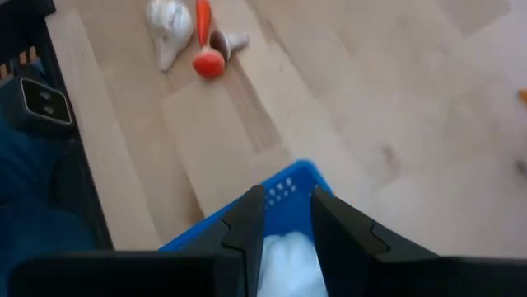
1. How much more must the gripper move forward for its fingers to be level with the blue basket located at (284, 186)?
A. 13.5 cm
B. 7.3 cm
B
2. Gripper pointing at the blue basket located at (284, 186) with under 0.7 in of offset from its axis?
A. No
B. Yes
A
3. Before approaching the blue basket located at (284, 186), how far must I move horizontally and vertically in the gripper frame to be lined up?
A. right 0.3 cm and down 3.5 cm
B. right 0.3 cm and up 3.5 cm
A
